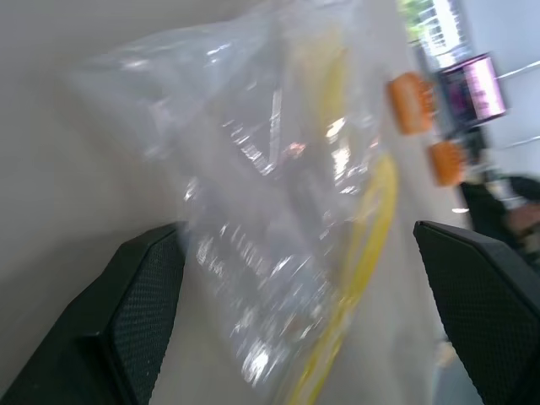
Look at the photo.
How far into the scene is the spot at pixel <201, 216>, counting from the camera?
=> I'd say 9.9 centimetres.
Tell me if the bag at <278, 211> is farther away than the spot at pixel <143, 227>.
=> Yes.
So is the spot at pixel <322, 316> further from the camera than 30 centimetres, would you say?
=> No.
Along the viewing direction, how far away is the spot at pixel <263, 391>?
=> 10.0 centimetres.
